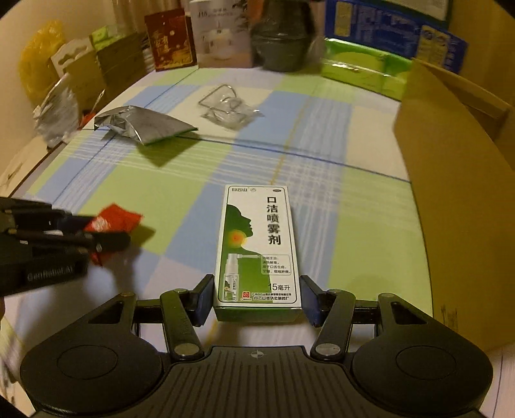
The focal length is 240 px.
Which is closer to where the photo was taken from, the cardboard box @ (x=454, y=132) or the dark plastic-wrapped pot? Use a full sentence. Checking the cardboard box @ (x=454, y=132) against the dark plastic-wrapped pot, the one with less depth is the cardboard box.
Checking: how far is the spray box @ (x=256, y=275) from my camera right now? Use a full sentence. The camera is separated from the spray box @ (x=256, y=275) by 13.8 centimeters.
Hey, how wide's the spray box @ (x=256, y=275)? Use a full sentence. The spray box @ (x=256, y=275) is approximately 4.8 centimeters in width.
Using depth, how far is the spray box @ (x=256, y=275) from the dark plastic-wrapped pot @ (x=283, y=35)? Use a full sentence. The estimated distance from the dark plastic-wrapped pot @ (x=283, y=35) to the spray box @ (x=256, y=275) is 46.0 centimeters.
